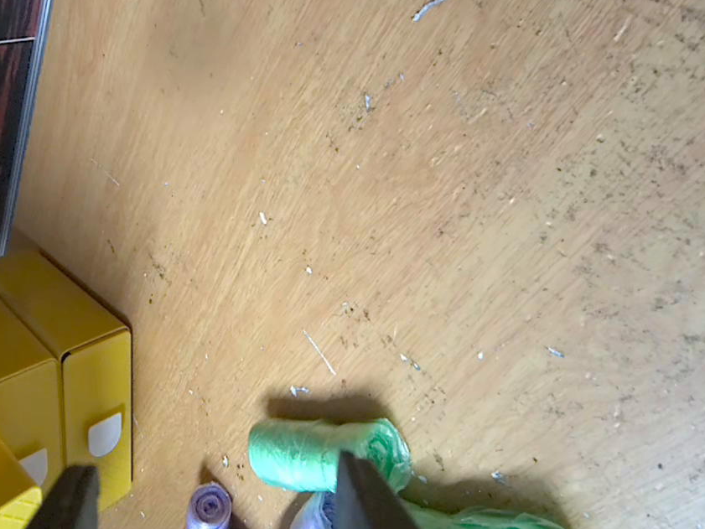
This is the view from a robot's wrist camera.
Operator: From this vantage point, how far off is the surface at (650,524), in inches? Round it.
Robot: 12 in
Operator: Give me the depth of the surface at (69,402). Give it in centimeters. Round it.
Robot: 47 cm
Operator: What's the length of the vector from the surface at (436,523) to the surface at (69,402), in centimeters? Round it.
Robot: 31 cm
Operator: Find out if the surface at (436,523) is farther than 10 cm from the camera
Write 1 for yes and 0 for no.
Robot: 1
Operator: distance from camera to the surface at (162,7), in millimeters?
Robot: 374 mm
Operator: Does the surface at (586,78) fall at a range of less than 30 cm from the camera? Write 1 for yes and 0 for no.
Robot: 1
